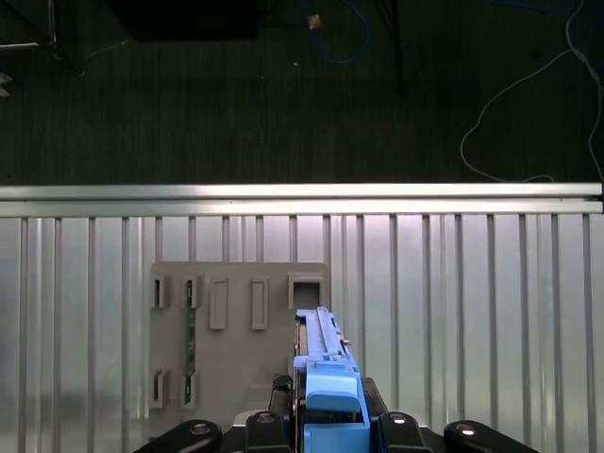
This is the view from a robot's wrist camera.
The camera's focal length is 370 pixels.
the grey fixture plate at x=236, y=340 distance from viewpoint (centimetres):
42.6
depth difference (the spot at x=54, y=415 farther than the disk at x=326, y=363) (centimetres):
29.5
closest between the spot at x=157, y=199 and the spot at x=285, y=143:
spot at x=157, y=199
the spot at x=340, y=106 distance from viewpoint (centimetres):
128.1
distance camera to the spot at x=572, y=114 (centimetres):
130.5
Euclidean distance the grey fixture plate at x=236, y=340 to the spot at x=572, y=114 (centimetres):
145.7
